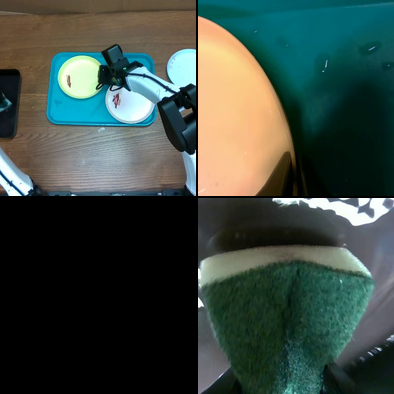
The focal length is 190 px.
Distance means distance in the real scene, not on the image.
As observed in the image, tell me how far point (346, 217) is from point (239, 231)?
4.4 centimetres

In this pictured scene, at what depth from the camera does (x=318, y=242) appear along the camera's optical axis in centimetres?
8.3

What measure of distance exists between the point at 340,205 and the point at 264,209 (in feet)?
0.099

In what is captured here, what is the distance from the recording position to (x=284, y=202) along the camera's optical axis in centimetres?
7.1

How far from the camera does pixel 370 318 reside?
11.6cm

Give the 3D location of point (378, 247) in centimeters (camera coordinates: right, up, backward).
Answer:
(3.8, 2.2, -8.9)

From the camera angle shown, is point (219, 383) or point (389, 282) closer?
point (219, 383)

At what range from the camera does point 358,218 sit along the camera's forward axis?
80 mm

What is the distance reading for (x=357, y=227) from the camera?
0.082 metres

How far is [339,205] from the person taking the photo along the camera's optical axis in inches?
2.97

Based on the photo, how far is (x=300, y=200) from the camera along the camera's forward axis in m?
0.072

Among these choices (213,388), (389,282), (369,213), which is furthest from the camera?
(389,282)

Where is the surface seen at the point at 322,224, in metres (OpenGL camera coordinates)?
(0.011, 0.029, -0.079)

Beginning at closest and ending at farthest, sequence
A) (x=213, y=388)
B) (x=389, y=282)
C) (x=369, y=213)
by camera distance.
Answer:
(x=213, y=388) → (x=369, y=213) → (x=389, y=282)

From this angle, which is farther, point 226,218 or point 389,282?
point 389,282

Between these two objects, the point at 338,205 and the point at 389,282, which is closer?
the point at 338,205

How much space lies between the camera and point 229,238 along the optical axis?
0.075 meters

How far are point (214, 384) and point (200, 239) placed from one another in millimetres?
55

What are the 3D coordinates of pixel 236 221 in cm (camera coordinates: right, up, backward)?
(-2.3, 2.9, -7.2)

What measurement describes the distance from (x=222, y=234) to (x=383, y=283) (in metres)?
0.082

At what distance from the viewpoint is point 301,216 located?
0.075 meters

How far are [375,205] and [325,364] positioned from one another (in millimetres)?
67

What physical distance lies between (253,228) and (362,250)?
0.163ft
